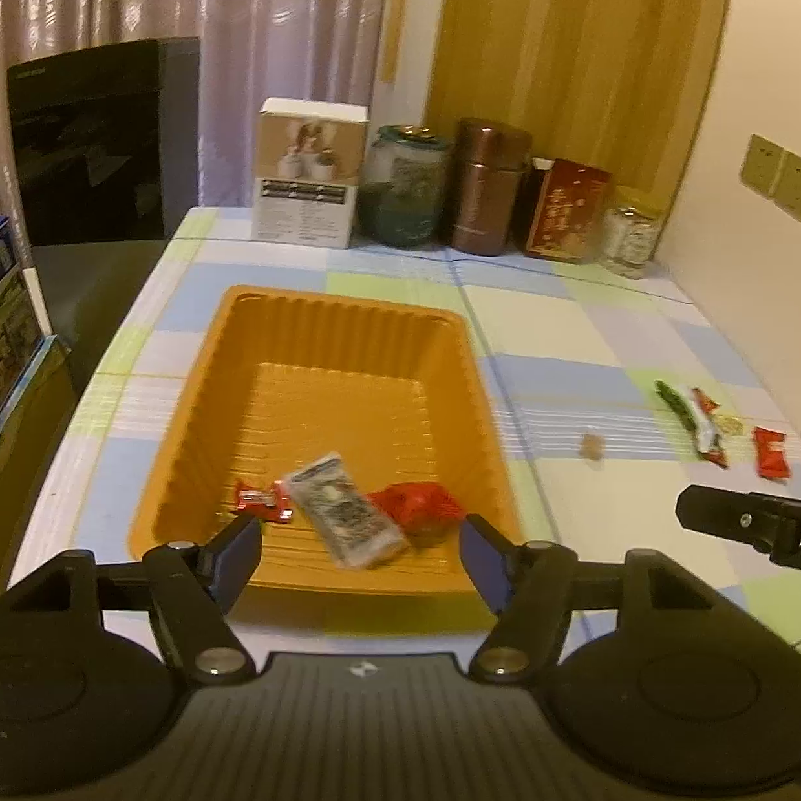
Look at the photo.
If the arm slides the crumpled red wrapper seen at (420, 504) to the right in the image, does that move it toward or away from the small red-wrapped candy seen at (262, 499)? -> away from
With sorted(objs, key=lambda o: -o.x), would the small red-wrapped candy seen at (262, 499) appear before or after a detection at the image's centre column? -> after
